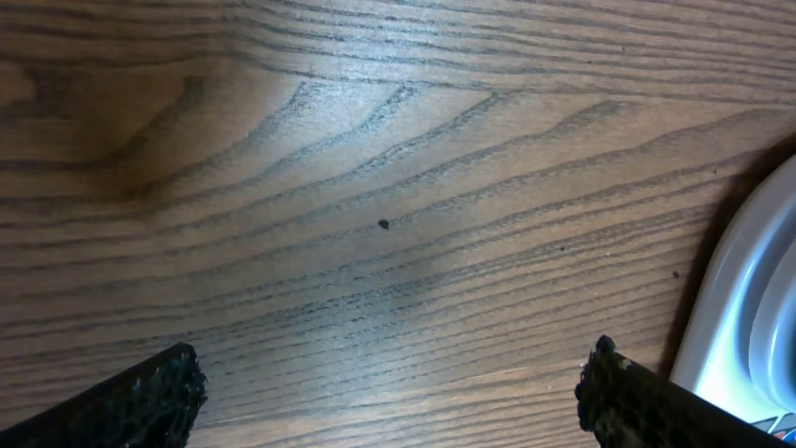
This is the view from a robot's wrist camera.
side shift to align with the white scale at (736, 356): 6.7 inches to the right
TCP approach distance the white scale: 3.2 inches
